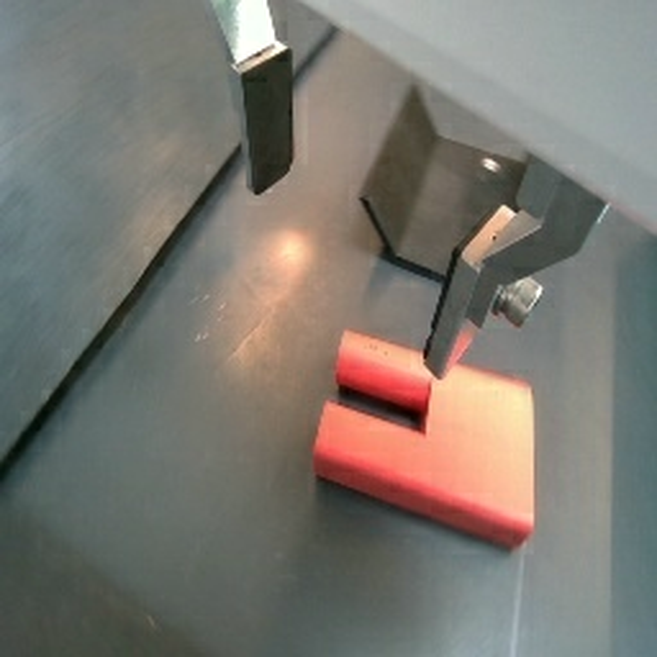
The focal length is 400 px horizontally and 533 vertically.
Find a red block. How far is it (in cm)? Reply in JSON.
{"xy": [470, 465], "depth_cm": 18.5}
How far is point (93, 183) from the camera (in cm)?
25.2
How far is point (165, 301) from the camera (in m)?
0.265
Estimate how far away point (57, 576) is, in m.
0.172
